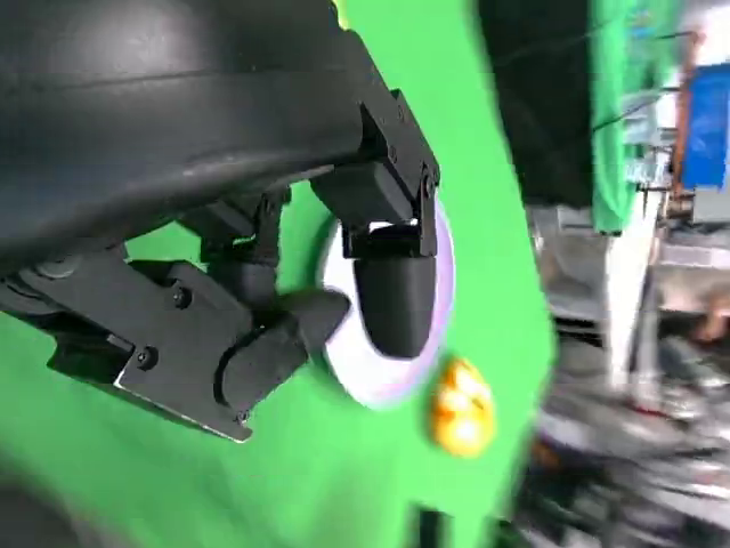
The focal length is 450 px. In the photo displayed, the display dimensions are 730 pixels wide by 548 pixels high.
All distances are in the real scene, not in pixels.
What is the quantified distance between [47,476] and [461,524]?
0.510 meters

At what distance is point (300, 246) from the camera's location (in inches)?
13.14

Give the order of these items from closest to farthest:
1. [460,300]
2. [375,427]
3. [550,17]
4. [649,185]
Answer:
[375,427], [460,300], [550,17], [649,185]

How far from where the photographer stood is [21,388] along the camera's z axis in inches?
7.72

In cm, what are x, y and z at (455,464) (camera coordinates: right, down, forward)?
(10.5, 23.6, 55.9)

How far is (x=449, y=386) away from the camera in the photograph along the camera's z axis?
505 millimetres

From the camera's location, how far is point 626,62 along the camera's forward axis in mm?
893

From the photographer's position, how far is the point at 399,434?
45.3 centimetres

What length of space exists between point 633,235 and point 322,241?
1.199 m

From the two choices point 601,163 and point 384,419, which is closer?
point 384,419

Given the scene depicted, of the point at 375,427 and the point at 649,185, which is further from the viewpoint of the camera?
the point at 649,185

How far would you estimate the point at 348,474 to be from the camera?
1.266 feet

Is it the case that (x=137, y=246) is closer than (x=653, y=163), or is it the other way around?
(x=137, y=246)

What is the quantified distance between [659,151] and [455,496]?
91.0 centimetres

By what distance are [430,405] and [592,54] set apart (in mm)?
727

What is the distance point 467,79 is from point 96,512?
0.551 meters

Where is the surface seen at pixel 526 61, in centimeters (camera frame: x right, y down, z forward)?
(29.9, -41.6, 86.1)

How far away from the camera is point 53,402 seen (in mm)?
206

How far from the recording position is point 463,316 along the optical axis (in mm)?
563

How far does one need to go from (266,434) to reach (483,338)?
14.92 inches

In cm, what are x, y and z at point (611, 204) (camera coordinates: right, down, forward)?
(51.7, -15.3, 95.9)

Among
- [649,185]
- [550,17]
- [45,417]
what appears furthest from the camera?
[649,185]

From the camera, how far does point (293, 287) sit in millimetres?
329
